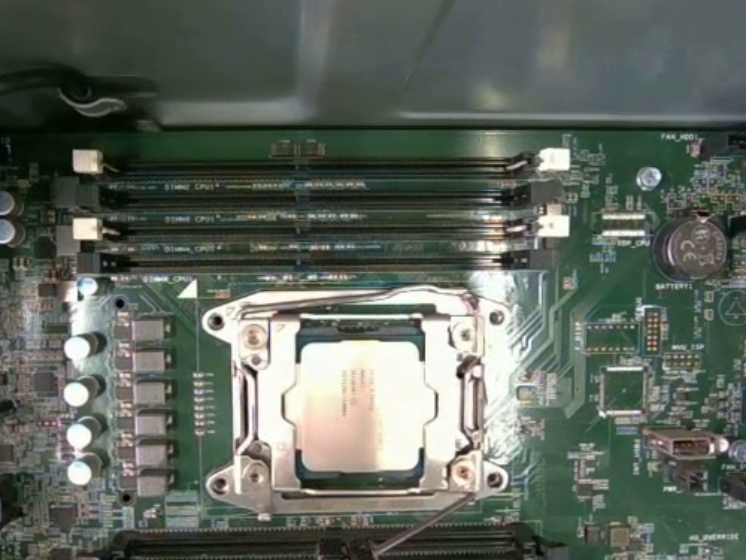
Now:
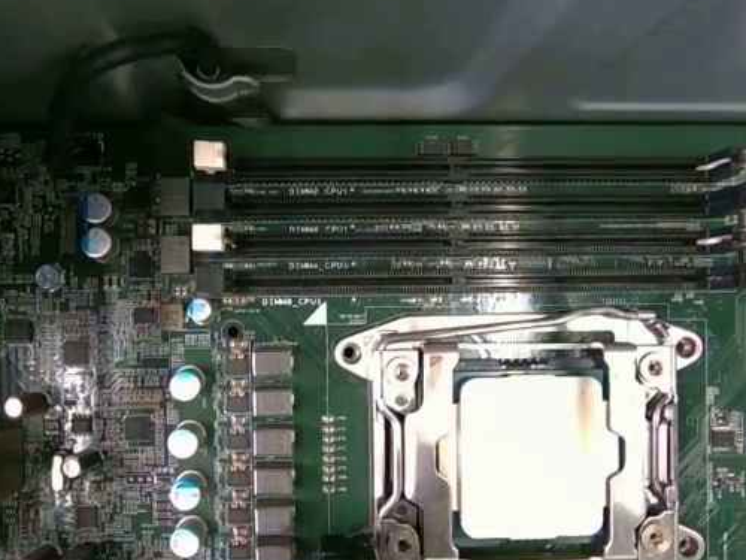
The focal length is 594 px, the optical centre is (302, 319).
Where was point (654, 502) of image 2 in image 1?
[463, 444]
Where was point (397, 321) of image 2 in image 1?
[254, 295]
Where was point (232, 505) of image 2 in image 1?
[121, 444]
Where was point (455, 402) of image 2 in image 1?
[297, 362]
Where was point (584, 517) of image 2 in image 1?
[404, 455]
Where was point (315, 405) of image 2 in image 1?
[188, 363]
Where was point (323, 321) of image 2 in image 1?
[193, 295]
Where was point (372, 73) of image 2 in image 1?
[217, 93]
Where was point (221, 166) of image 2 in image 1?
[97, 170]
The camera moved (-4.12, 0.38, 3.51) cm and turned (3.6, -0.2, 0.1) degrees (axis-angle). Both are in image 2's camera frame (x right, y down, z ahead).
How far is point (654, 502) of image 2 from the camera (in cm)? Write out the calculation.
Match in image 1: (463, 444)
Lens distortion: small
Corrected for the turn = (463, 444) rotated by (-3.6, 0.2, -0.1) degrees = (468, 483)
Disparity in x = 468 - 654 = -186 px
Pixels from centre = 468 - 302 = 166 px
Depth = (focal length · move right - pixels from centre · move ahead) / disparity = (594 · (-4.12) - 166 · 3.51) / (-186) = (-2447.28 - 582.66) / (-186) = -3029.94 / (-186) = 16.3 cm
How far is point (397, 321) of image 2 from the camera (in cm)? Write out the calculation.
Match in image 1: (254, 295)
Lens distortion: small
Corrected for the turn = (254, 295) rotated by (-3.6, 0.2, -0.1) degrees = (256, 332)
Disparity in x = 256 - 397 = -141 px
Pixels from centre = 256 - 302 = -46 px
Depth = (focal length · move right - pixels from centre · move ahead) / disparity = (594 · (-4.12) - (-46) · 3.51) / (-141) = (-2447.28 - (-161.46)) / (-141) = -2285.82 / (-141) = 16.2 cm
